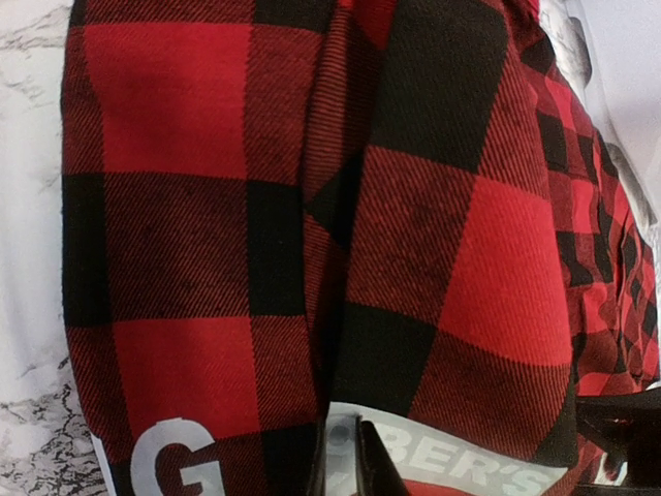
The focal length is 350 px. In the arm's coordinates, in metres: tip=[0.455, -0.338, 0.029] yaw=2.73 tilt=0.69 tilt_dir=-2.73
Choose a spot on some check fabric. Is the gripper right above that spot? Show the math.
Check fabric: at (242, 295)
Going straight down, the gripper lands at: (340, 436)
Error right in the image ~ -0.024 m
Error up in the image ~ 0.042 m
Image right, in the arm's axes = (cos(yaw), sin(yaw)) = (cos(2.73), sin(2.73)) = (-0.916, 0.400)
Image up, in the arm's axes = (-sin(yaw), cos(yaw)) = (-0.400, -0.916)
Move = error right * image right + error up * image up = -0.024 * (-0.916, 0.400) + 0.042 * (-0.400, -0.916) = (0.005, -0.048) m
Goal = tip + move = (0.455, -0.338) + (0.005, -0.048) = (0.460, -0.386) m
Length of the move = sqrt(0.005**2 + (-0.048)**2) = 0.048 m
Lined up (within 0.02 m)? 0.048 >= 0.02, so no
